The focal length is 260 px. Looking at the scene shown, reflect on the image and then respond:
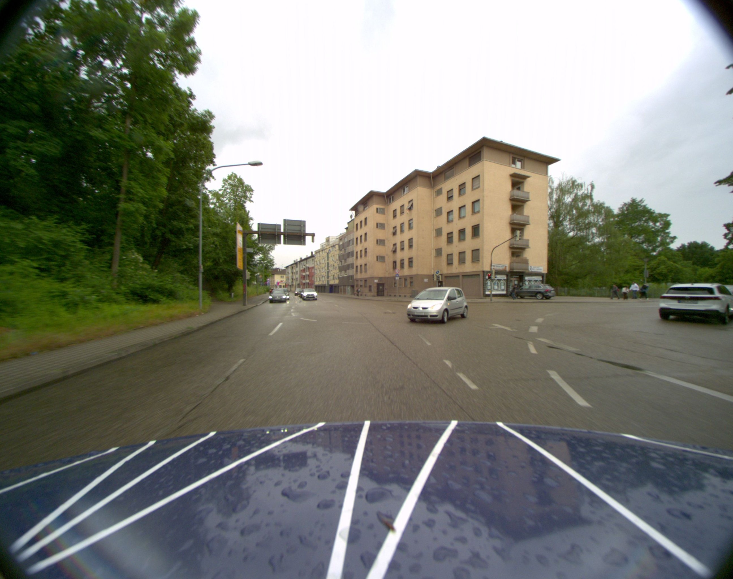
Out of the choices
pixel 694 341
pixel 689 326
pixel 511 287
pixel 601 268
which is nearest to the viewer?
pixel 694 341

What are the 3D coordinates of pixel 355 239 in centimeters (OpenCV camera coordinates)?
(-286, -1175, 5666)

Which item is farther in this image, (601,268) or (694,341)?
(601,268)

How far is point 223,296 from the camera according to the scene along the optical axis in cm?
2736

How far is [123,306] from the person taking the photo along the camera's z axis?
12473 millimetres

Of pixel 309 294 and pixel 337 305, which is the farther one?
pixel 309 294

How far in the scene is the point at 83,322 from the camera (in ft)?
29.6

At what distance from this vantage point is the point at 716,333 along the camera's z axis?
961cm

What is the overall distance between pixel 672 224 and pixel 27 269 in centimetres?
12160

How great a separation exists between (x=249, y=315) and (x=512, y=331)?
14176 millimetres

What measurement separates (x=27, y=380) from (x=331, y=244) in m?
72.9

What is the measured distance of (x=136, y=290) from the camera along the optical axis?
45.4 ft

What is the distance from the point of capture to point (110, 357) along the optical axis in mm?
6147

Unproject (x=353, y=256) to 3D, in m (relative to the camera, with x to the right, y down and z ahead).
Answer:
(-3.15, -7.88, 56.95)

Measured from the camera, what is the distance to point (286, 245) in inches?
918

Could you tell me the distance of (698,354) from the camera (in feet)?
21.9

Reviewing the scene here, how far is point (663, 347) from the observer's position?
7402mm

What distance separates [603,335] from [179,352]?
1374cm

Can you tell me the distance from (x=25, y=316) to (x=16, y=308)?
1.00ft

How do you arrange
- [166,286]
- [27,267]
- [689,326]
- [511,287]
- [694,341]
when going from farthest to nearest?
[511,287]
[166,286]
[689,326]
[27,267]
[694,341]

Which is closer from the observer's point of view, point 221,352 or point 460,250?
point 221,352

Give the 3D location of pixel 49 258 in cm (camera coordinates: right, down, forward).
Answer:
(-1345, -144, 1087)

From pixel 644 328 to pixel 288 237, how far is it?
23423mm
